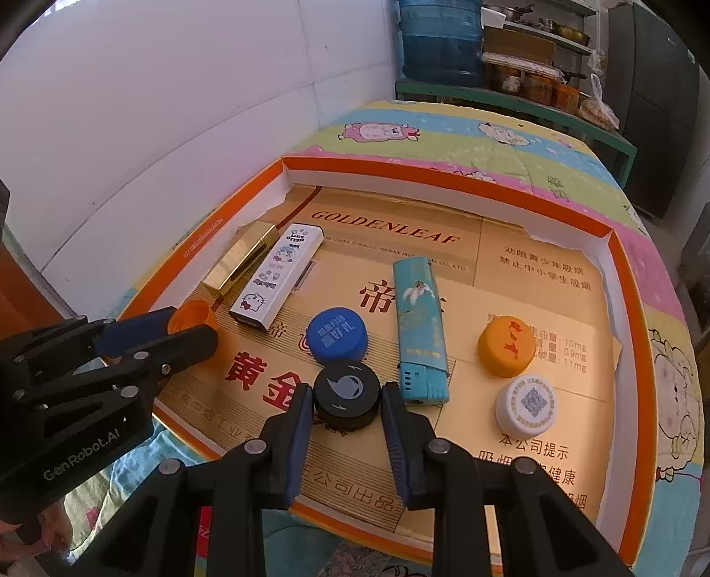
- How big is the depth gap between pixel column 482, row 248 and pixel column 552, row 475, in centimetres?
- 9.9 centimeters
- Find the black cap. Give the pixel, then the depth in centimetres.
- column 348, row 397, 11.4 centimeters
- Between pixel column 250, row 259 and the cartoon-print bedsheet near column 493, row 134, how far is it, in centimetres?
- 42.0 centimeters
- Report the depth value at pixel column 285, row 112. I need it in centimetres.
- 35.2 centimeters
